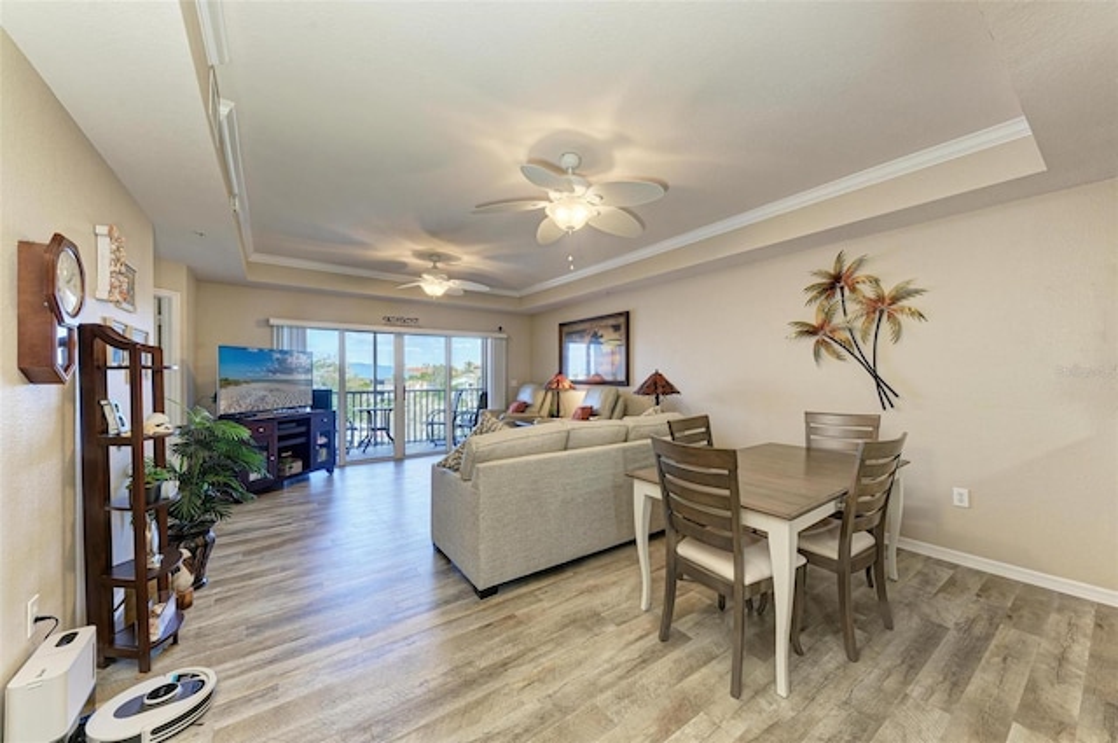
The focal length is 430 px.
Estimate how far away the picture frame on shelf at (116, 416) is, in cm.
187.4
